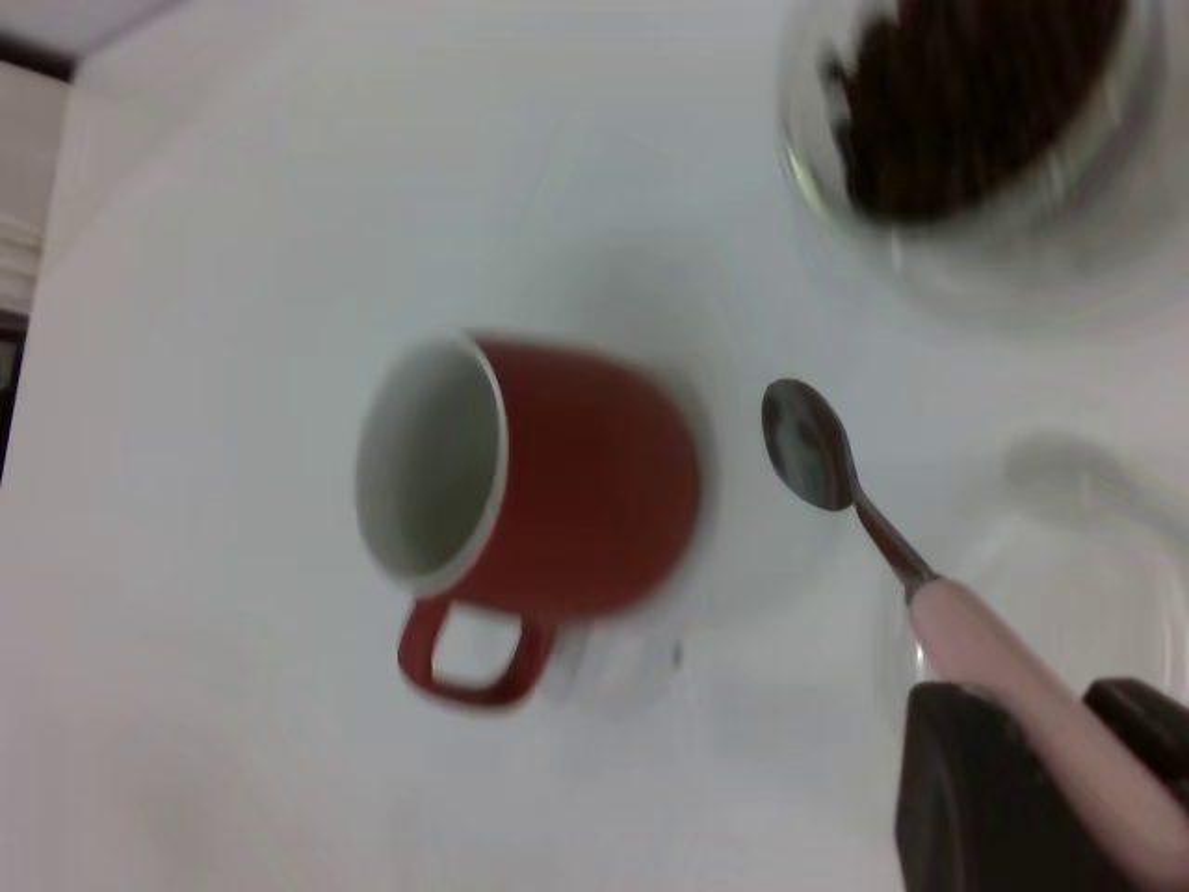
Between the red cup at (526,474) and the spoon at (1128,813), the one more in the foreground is the spoon.
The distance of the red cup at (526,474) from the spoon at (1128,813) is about 22 cm.
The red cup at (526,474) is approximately 11 cm in width.
